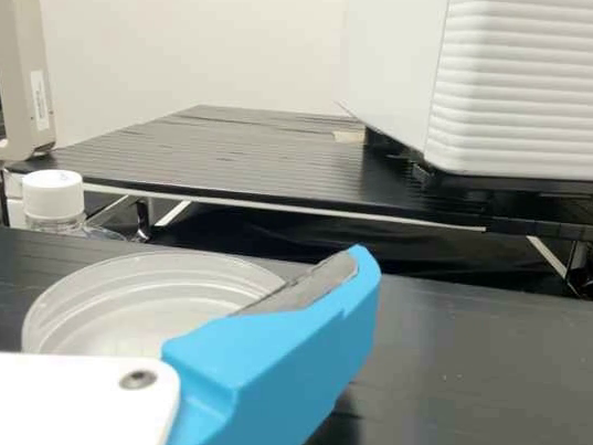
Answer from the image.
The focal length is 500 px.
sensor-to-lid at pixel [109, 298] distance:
7.8 inches.
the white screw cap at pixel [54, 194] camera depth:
14.1 inches.
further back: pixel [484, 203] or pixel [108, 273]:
Pixel [484, 203].
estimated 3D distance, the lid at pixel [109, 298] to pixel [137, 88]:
39.3 inches.
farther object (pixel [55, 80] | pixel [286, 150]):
Pixel [55, 80].
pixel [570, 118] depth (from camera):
11.6 inches.
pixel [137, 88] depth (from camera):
43.3 inches.
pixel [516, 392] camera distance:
7.0 inches.
